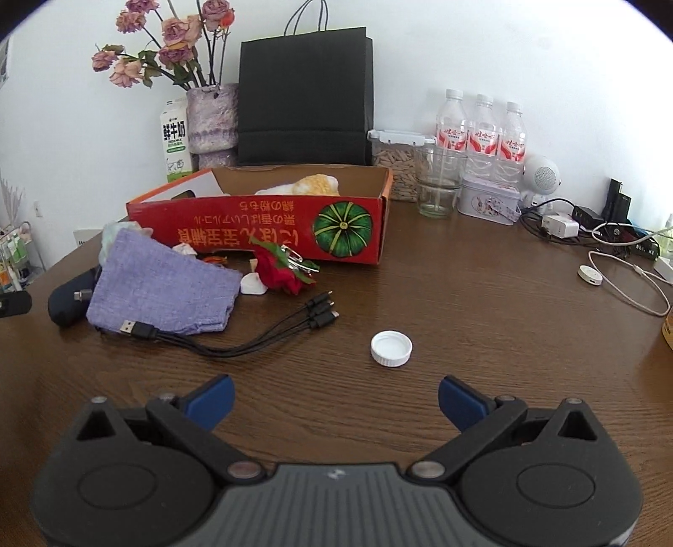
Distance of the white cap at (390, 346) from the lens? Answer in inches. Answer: about 8.9 in
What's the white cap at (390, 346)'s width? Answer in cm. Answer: about 3.1 cm
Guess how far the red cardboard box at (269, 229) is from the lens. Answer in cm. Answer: about 31.5 cm
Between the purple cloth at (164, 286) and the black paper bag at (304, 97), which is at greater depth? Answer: the black paper bag
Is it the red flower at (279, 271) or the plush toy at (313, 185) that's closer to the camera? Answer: the red flower
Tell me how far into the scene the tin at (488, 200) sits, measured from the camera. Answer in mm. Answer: about 471 mm
